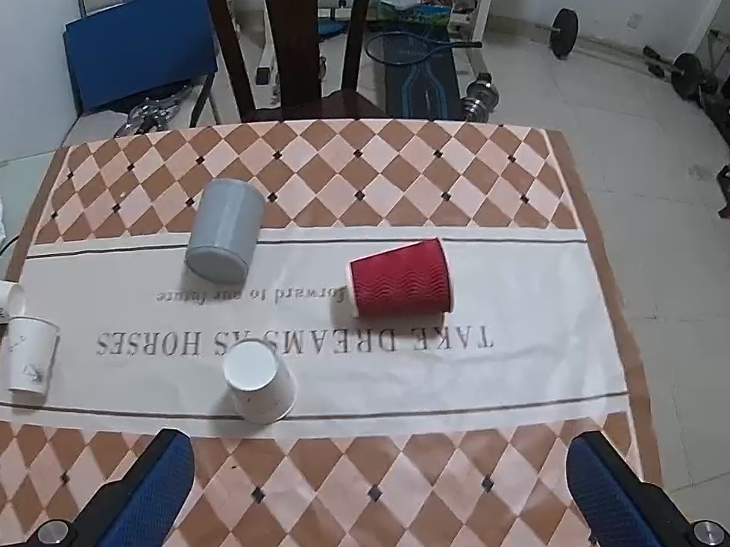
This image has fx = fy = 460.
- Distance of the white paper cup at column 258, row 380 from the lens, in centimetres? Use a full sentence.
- The white paper cup at column 258, row 380 has a depth from the camera of 40.3 cm.
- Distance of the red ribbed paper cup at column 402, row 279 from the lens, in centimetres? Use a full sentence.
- The red ribbed paper cup at column 402, row 279 has a depth from the camera of 48.2 cm.
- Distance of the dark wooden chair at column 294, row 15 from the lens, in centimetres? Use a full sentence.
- The dark wooden chair at column 294, row 15 has a depth from the camera of 96.0 cm.
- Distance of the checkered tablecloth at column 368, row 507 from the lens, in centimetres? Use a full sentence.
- The checkered tablecloth at column 368, row 507 has a depth from the camera of 43.6 cm.
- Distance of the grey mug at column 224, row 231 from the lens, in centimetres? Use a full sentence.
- The grey mug at column 224, row 231 has a depth from the camera of 48.7 cm.
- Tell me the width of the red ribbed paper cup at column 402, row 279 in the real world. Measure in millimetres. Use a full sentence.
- The physical width of the red ribbed paper cup at column 402, row 279 comes out to 71 mm.
